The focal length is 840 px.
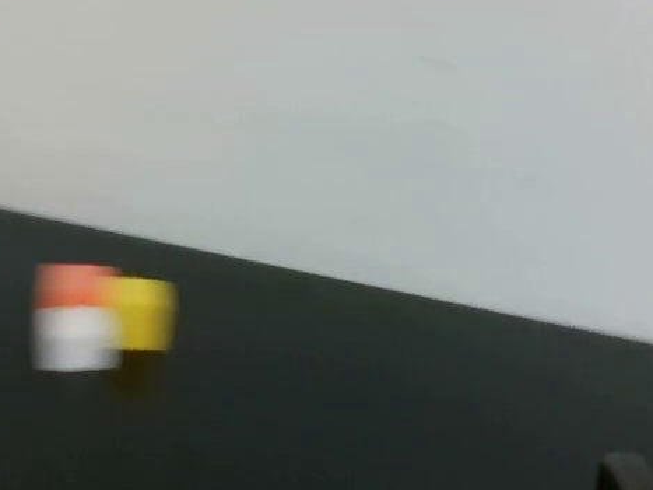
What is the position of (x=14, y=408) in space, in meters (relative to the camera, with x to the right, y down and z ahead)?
(-0.152, 0.080, 0.408)

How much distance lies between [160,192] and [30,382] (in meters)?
0.249

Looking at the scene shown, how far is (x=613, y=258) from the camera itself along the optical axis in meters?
0.635

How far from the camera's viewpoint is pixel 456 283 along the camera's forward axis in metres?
0.654

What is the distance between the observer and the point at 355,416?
1.509 ft

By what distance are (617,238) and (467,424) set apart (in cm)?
22.9

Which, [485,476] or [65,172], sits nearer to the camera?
[485,476]

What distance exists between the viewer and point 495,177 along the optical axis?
24.37 inches

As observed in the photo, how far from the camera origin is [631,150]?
602 mm

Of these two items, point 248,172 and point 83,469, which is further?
point 248,172

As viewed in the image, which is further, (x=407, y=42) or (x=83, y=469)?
(x=407, y=42)

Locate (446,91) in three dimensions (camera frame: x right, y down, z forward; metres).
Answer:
(0.084, -0.108, 0.600)

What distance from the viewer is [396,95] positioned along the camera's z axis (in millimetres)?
604

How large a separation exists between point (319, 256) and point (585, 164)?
206 millimetres

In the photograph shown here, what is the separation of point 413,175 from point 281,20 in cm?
14.5

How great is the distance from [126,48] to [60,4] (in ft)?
0.174

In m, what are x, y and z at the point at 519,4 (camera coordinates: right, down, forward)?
(0.128, -0.159, 0.573)

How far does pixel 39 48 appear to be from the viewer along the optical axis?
616mm

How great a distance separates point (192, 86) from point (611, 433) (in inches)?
14.49

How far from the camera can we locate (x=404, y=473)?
42.5 centimetres

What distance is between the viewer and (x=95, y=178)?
2.129ft
